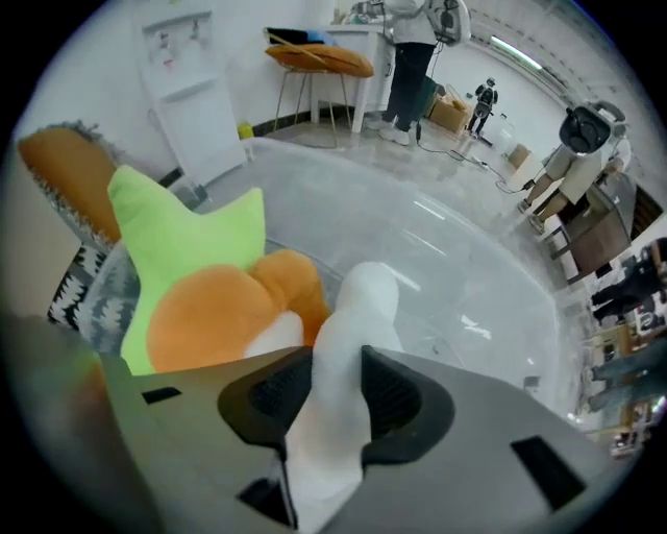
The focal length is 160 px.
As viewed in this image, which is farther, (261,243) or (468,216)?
(468,216)

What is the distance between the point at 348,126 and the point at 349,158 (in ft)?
2.22

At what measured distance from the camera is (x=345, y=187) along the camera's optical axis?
2.167 feet

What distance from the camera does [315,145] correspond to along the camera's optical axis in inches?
33.56

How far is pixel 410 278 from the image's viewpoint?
1.592 ft

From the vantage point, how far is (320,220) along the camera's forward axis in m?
0.55

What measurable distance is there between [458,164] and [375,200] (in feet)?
3.97

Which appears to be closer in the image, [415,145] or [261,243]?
[261,243]

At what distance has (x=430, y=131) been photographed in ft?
5.03

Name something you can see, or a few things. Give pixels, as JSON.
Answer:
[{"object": "white pillow", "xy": [360, 301]}]

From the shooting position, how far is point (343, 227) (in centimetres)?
54.7

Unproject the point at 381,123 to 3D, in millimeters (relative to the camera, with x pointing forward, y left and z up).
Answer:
(1109, -389, 1317)

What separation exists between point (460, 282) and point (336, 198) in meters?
0.58

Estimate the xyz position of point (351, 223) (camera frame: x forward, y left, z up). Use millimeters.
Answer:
(561, -47, 165)

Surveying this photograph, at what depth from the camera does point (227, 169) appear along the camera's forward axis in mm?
635

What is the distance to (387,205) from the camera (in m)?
0.63

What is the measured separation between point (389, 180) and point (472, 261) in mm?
547

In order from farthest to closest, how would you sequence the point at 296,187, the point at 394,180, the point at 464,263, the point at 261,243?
the point at 394,180 > the point at 296,187 > the point at 464,263 > the point at 261,243
